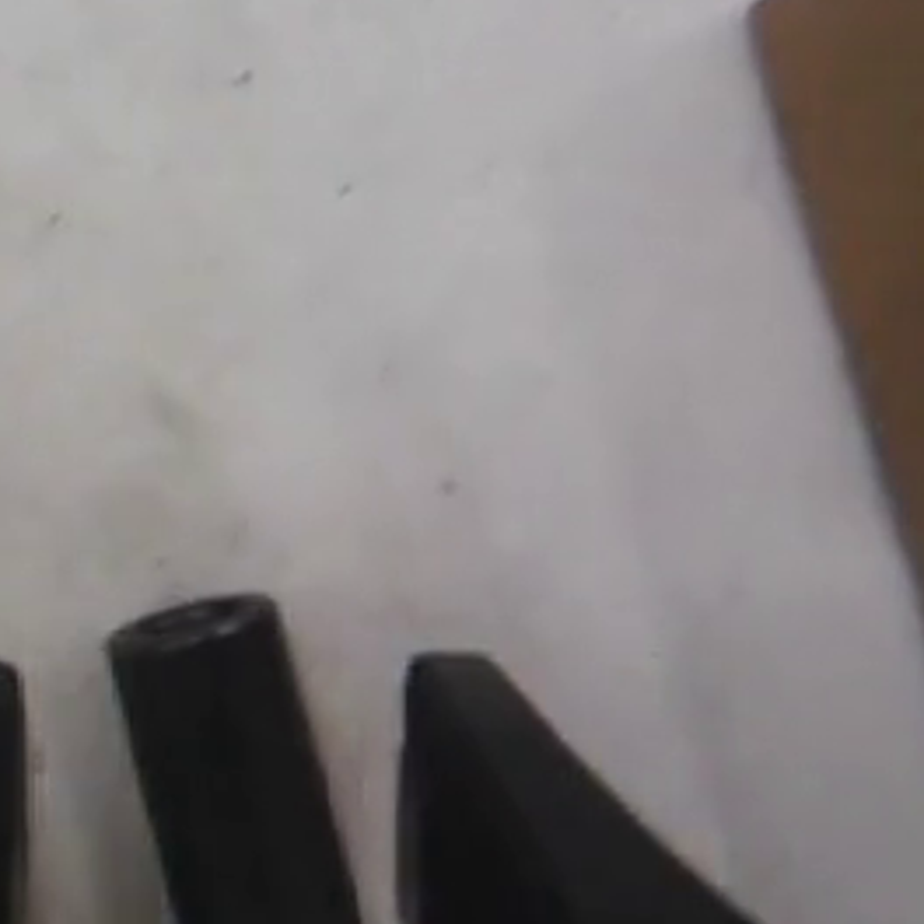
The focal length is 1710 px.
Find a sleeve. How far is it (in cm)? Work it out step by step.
Location: (232, 792)
Endpoints: (149, 813), (325, 768)
Size in pixels = sqrt((325 - 149)^2 + (813 - 768)^2) = 182 px
Real size ≈ 1.7 cm
Depth = focal length * real size / size in pixels = 1710 * 1.7 / 182 = 16.0 cm
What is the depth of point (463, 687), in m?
0.109
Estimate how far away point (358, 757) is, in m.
0.172
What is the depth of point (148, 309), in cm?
17.3
